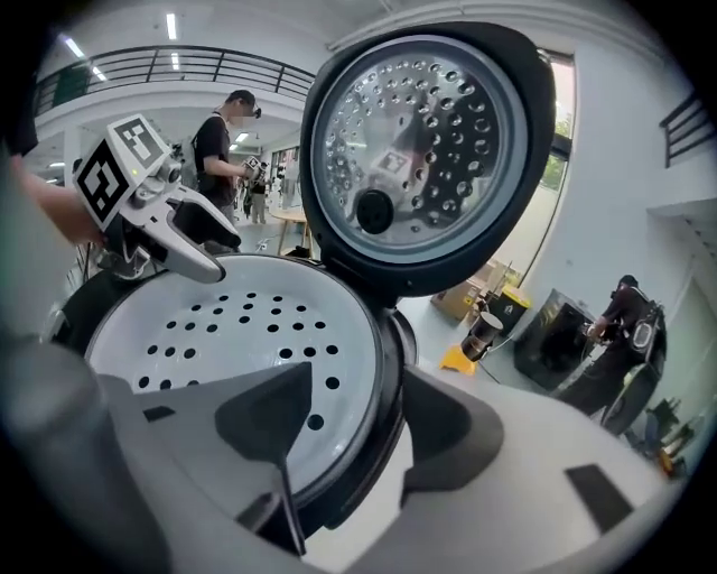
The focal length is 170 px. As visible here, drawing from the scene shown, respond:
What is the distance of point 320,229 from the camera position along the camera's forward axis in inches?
8.44

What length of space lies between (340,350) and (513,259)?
2.81m

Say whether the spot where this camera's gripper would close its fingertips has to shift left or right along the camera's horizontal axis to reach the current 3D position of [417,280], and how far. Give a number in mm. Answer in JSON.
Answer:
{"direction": "right", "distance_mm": 61}

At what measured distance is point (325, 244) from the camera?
0.716ft

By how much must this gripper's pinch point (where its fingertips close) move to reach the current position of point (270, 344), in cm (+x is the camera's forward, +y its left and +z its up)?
(2.4, 6.9, 0.0)

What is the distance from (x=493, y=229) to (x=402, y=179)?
3.60 inches

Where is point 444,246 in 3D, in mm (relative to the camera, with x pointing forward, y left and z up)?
(132, -71, 31)

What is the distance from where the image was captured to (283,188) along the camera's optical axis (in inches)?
163.01

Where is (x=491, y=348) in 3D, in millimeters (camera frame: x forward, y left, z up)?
(1493, -1423, -702)

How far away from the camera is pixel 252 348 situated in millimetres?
125

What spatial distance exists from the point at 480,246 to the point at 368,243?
0.367 ft

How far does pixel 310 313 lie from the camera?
0.506 ft

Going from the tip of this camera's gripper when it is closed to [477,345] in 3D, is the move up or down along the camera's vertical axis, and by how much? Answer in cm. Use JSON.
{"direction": "down", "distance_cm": 2.8}

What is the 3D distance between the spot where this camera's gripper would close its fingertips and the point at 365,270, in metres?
0.10

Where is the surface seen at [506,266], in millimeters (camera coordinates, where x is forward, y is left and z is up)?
(1954, -2095, 241)

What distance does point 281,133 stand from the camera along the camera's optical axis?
13.192 ft

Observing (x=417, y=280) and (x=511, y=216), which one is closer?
(x=511, y=216)

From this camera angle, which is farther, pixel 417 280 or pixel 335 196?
pixel 335 196

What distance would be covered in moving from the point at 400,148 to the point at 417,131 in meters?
0.02

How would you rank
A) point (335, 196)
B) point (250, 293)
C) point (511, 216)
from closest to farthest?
1. point (511, 216)
2. point (250, 293)
3. point (335, 196)

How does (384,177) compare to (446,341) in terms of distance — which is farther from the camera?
(446,341)

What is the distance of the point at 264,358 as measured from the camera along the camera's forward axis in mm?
122

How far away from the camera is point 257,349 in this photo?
126 mm

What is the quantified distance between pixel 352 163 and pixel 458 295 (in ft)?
6.58

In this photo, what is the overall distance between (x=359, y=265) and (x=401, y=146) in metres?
0.13

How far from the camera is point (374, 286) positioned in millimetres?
162

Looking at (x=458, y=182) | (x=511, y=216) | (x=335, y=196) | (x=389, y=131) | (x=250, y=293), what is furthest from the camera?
(x=335, y=196)
